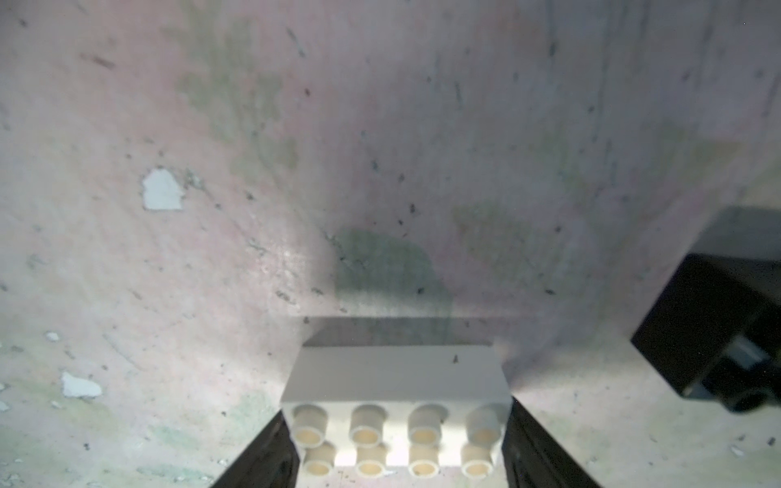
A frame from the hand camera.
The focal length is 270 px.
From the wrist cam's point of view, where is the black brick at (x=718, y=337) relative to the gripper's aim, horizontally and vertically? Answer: right: 7.9 centimetres, then up: 4.0 centimetres
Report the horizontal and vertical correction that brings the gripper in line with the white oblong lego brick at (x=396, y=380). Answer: right: 0.0 centimetres, then up: 2.1 centimetres
